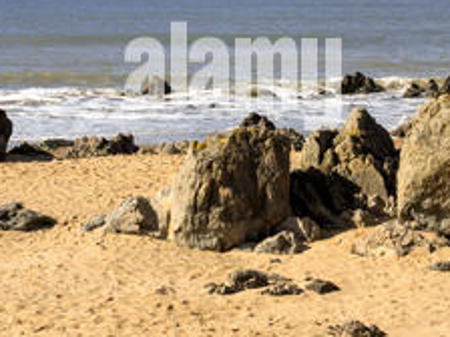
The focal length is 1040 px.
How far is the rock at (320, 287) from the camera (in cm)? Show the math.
Endpoints: (305, 283), (340, 290)
True size ≈ 37.8 cm
Size in pixels = √((340 − 305)² + (290 − 283)²) = 36 px
Depth = focal length × true size ÷ size in pixels = 1040 × 37.8 ÷ 36 = 1092.0 cm
